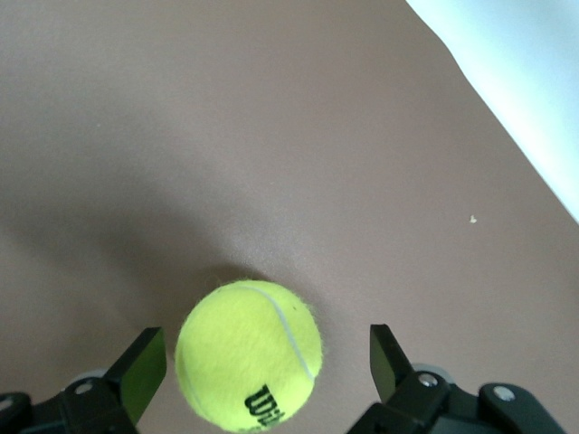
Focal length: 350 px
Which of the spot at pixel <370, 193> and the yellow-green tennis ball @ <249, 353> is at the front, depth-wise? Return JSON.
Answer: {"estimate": "yellow-green tennis ball @ <249, 353>"}
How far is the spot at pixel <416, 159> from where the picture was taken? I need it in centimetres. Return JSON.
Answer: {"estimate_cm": 22.1}
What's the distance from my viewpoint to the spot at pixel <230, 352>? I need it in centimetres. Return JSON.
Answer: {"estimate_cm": 13.1}
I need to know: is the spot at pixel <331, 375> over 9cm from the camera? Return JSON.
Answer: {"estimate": true}
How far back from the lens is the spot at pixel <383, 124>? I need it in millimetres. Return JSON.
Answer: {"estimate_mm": 217}
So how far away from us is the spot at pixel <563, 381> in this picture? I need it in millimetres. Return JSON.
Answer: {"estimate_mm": 237}
